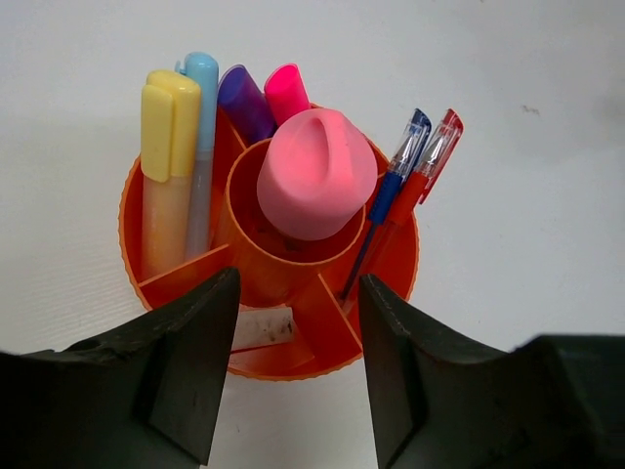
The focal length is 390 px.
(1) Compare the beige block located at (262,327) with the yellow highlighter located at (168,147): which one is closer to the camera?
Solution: The nearer one is the yellow highlighter.
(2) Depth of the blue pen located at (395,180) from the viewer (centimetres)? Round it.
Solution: About 21 centimetres.
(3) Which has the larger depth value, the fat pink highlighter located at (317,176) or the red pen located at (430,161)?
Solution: The farther one is the red pen.
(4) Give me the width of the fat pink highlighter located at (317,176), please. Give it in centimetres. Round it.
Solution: Just about 5 centimetres.
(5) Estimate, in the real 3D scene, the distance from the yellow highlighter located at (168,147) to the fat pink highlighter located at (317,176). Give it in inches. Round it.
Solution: Straight line: 3 inches.
